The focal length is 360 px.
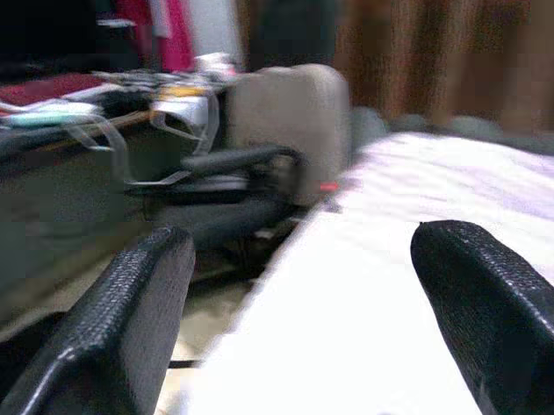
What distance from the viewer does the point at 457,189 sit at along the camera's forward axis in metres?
0.785

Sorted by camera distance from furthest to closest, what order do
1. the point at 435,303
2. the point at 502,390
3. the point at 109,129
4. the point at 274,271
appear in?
the point at 109,129, the point at 274,271, the point at 435,303, the point at 502,390

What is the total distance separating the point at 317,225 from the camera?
2.269ft

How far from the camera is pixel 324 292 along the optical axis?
1.702 feet

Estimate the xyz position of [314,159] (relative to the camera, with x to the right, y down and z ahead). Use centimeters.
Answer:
(8.4, -10.8, 80.1)

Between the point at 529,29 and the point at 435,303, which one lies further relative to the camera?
the point at 529,29

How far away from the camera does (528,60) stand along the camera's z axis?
33.20 inches

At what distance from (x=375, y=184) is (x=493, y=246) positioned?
776mm

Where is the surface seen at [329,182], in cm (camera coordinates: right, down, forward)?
(11.9, -5.6, 81.2)

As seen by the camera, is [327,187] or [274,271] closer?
[274,271]

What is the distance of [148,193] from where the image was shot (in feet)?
3.035

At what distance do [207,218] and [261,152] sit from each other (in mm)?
208

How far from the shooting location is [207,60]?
1.154 meters

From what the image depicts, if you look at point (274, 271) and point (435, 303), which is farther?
point (274, 271)

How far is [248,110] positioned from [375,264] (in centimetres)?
56.3

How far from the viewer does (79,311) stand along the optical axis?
0.200 feet

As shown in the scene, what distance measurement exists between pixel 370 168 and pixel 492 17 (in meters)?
0.458

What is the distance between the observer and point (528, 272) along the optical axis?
0.221ft

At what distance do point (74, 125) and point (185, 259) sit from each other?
74.9cm

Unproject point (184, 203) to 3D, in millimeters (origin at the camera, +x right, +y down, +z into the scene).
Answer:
(-244, -12, 951)

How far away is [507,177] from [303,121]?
49.3 centimetres

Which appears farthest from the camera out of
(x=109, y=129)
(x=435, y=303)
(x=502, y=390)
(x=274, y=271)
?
(x=109, y=129)

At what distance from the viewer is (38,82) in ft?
2.986
